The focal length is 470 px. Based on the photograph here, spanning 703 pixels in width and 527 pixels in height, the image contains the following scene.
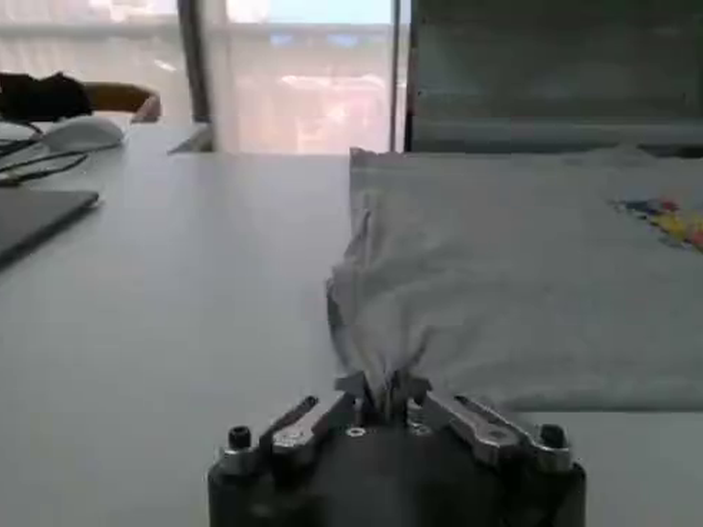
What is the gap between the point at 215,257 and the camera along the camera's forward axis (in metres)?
0.353

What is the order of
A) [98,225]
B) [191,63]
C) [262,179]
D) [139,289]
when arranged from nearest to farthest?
1. [139,289]
2. [98,225]
3. [262,179]
4. [191,63]

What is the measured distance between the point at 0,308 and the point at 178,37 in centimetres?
163.7

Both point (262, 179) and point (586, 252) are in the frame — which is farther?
point (262, 179)

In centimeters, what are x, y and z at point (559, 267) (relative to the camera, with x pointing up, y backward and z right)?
(-0.3, -34.0, 15.0)

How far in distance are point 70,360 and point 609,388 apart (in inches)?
10.67

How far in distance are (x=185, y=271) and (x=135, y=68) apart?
5.530ft

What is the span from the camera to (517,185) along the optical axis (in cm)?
51.0

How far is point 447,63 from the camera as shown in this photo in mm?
1414

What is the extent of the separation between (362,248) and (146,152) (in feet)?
1.375

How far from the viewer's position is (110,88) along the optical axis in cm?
158.5

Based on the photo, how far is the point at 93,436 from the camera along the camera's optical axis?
0.199m

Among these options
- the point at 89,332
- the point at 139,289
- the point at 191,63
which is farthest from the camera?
the point at 191,63

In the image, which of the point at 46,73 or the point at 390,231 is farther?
the point at 46,73

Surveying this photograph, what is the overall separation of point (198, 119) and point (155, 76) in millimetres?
211

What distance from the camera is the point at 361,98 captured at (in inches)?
65.49

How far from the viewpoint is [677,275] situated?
0.330 m

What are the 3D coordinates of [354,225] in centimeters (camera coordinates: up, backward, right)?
(3.2, -40.5, 0.2)

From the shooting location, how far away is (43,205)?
0.416 m

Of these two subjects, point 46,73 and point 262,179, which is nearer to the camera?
point 262,179

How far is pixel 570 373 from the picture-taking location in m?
0.235

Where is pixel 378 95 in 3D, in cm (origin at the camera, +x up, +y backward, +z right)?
(58.5, -164.9, 9.5)

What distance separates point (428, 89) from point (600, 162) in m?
0.957
